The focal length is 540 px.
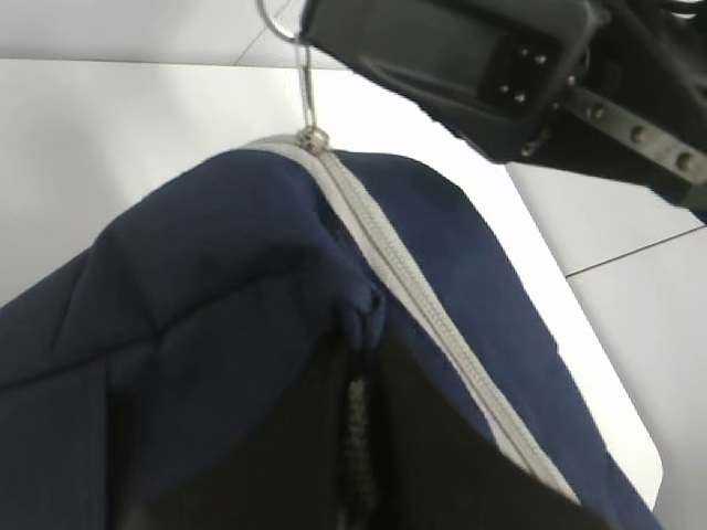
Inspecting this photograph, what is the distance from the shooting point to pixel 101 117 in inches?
14.76

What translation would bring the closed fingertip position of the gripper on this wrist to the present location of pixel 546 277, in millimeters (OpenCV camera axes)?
(241, 7, 565)

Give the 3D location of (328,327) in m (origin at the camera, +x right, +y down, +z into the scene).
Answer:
(-0.005, 0.017, 0.116)

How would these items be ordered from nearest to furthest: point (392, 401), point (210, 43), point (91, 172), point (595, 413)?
point (392, 401)
point (91, 172)
point (210, 43)
point (595, 413)

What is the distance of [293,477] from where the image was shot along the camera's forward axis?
2.56 inches

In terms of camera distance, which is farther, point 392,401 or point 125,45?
point 125,45

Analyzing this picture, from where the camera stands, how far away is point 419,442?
0.075m

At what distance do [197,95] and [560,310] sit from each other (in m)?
0.490

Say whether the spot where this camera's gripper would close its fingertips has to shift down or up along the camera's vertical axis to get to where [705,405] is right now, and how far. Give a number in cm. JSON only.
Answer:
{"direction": "down", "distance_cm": 16.0}

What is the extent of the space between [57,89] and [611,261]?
0.624 meters

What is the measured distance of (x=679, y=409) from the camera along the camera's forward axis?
68.1cm

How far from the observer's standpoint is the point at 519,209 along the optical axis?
720 millimetres

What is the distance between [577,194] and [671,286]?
0.152 m

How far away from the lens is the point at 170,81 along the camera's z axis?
432 mm

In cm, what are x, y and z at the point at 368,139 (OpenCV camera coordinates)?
(1.6, -11.2, 56.8)

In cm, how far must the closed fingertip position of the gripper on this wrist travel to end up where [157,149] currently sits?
32.6

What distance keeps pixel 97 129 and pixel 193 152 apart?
0.225 ft

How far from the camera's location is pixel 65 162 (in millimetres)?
343

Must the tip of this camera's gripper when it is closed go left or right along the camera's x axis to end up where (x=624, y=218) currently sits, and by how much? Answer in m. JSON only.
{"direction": "right", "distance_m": 0.325}

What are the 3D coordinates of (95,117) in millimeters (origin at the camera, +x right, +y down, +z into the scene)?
(-175, -88, 372)

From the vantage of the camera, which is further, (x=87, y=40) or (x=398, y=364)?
(x=87, y=40)

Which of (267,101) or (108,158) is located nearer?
(108,158)

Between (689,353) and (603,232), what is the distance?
174mm

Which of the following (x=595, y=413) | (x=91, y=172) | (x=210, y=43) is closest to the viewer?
(x=91, y=172)

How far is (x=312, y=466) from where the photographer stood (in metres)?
0.068

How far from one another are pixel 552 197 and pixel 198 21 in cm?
48.9

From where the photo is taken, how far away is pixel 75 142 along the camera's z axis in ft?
1.162
